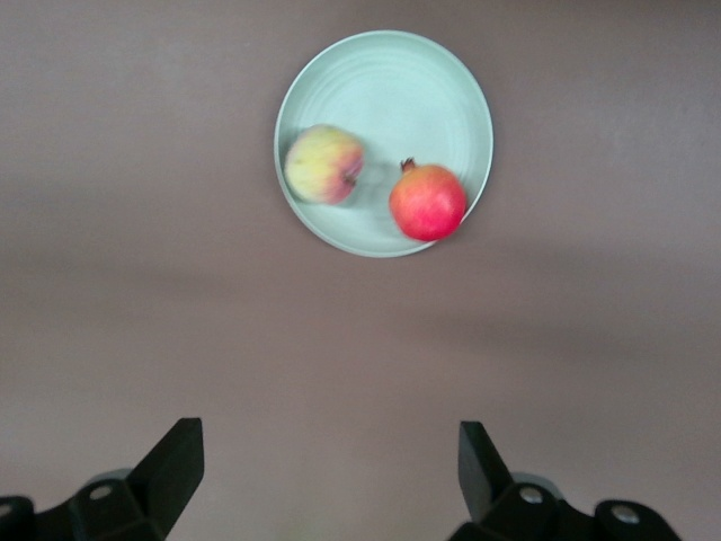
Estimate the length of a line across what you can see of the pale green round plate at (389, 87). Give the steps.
True size ~ 22.7 cm
Opposite edges: (383, 30), (383, 256)
Size in the image = 256 - 30 = 226 px
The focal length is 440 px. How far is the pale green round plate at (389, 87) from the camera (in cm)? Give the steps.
Depth = focal length * true size / size in the image = 440 * 22.7 / 226 = 44.2 cm
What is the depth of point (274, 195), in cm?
49.5
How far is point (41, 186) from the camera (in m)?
0.505
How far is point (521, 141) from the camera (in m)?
0.463
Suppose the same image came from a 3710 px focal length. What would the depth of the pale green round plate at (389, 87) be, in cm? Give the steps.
Depth = focal length * true size / size in the image = 3710 * 22.7 / 226 = 372.6 cm
